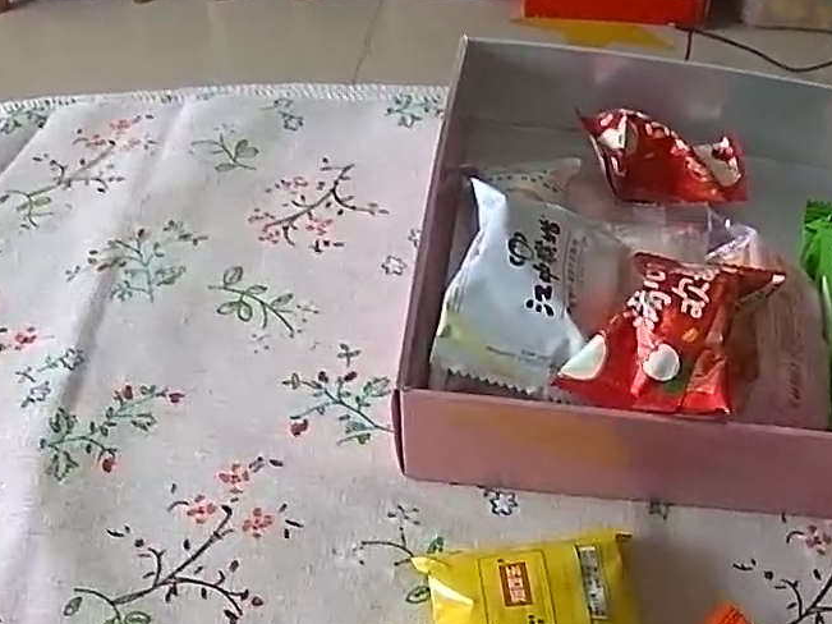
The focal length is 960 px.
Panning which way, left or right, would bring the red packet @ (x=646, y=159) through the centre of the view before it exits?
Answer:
right
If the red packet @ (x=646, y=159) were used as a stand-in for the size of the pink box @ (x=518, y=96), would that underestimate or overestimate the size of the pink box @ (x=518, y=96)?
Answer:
underestimate
